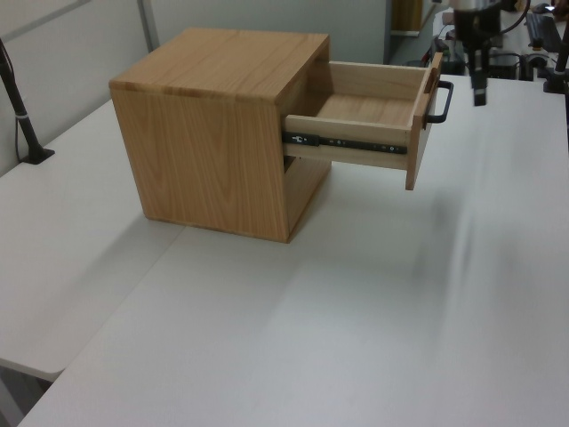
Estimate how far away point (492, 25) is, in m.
0.888
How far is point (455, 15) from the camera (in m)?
0.906
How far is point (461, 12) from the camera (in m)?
0.905
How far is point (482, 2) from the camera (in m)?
0.860
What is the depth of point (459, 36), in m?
0.917
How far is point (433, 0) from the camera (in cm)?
94.2
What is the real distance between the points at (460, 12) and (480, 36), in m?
0.053
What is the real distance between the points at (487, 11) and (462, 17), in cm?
3.9
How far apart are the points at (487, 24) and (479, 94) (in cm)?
13.2
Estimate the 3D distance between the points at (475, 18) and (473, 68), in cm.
8.2
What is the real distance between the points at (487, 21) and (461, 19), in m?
0.041
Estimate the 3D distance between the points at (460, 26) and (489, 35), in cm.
4.8
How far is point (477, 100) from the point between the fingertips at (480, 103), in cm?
1.8
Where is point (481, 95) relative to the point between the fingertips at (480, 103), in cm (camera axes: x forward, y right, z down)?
-2.2, -0.7, -1.0
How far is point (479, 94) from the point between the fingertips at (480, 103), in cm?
2.7
